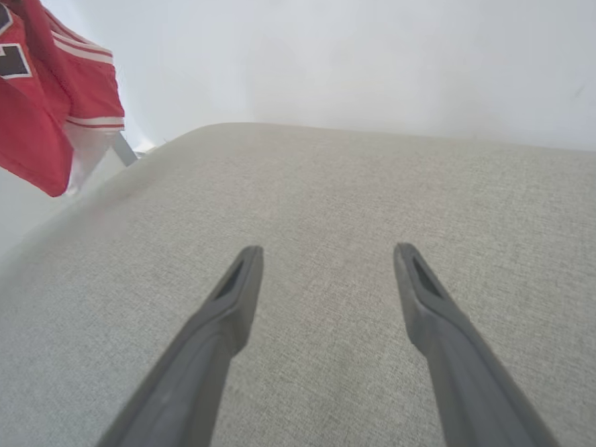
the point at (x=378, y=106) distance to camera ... 554mm
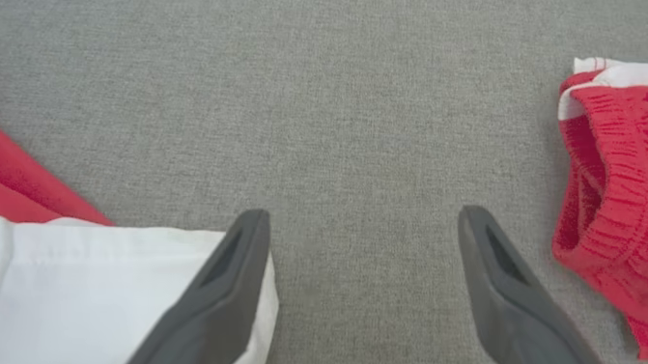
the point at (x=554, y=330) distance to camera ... 70mm
